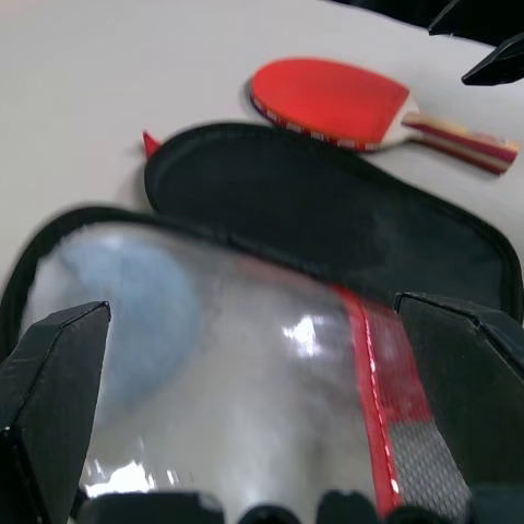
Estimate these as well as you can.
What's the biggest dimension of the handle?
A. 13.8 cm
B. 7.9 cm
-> B.
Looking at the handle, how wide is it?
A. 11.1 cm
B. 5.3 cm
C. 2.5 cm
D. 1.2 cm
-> C.
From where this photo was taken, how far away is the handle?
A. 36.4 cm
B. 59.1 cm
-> A.
